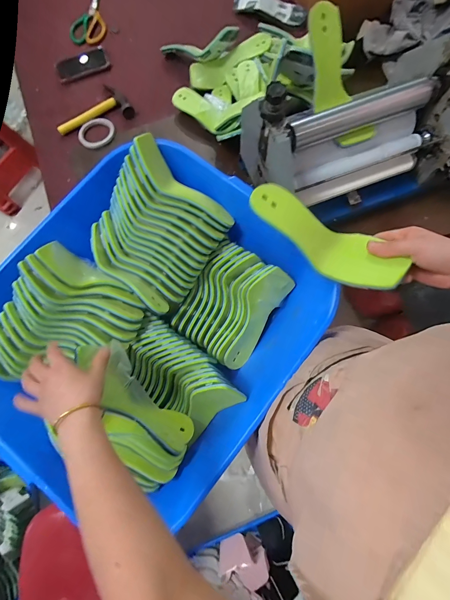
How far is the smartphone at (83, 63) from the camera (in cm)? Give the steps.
Edges: (57, 74), (107, 56)
Physical span parallel to the image plane ≈ 15.3 cm
Apparent span = √((107 − 57)² + (74 − 56)²) = 53 px
Focal length ≈ 280 px
Depth = focal length × physical span / apparent span = 280 × 15.3 / 53 = 80.8 cm
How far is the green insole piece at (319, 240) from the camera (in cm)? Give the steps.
Edges: (249, 200), (400, 283)
Physical span parallel to the image plane ≈ 23.3 cm
Apparent span = √((400 − 249)² + (283 − 200)²) = 172 px
Depth = focal length × physical span / apparent span = 280 × 23.3 / 172 = 37.9 cm
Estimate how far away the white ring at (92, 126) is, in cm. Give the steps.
Edges: (77, 133), (115, 133)
Physical span parallel to the image plane ≈ 10.2 cm
Apparent span = 115 − 77 = 38 px
Depth = focal length × physical span / apparent span = 280 × 10.2 / 38 = 75.2 cm
